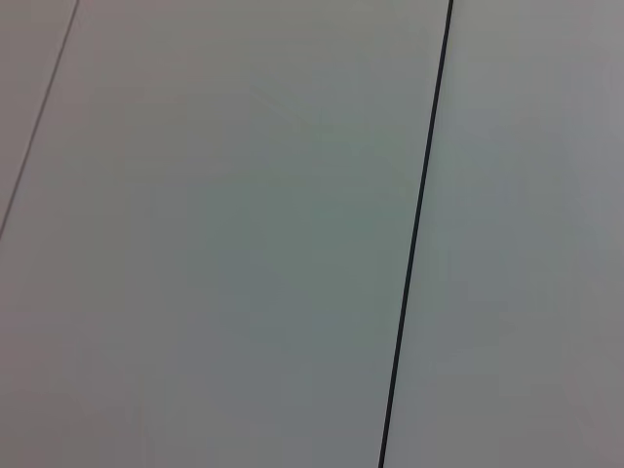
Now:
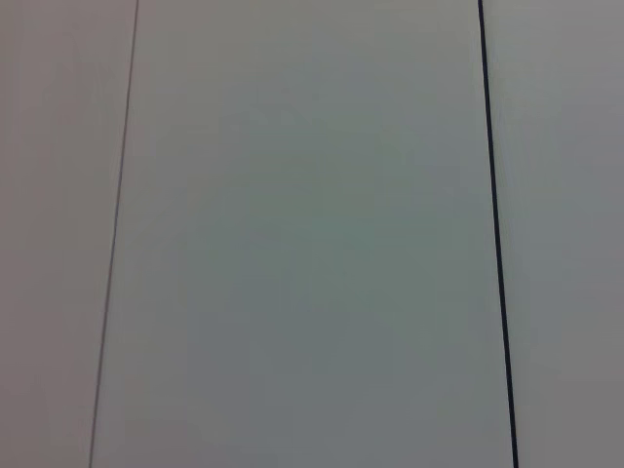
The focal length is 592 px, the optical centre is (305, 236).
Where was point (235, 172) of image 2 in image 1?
[170, 116]
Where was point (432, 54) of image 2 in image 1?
[393, 44]
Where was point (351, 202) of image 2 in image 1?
[281, 173]
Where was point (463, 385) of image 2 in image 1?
[348, 376]
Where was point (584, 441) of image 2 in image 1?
[450, 450]
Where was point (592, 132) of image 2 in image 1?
[525, 156]
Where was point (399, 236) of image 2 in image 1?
[320, 217]
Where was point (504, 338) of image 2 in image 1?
[398, 338]
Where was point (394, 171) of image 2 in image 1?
[330, 152]
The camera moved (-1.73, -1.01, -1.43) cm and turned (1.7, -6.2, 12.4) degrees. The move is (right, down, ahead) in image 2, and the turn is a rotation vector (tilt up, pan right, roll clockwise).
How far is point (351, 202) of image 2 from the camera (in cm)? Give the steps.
Same point in image 1: (281, 173)
Lens distortion: small
Without the rotation = (281, 173) rotated by (-1.7, 6.2, -12.4) degrees = (334, 190)
Shift in x = 334 - 351 = -17 px
Pixels from centre = 334 - 305 = 29 px
Depth = (focal length · move right - pixels from centre · move ahead) / shift = (592 · (-1.73) - 29 · (-1.43)) / (-17) = (-1024.16 - (-41.47)) / (-17) = -982.69 / (-17) = 57.8 cm
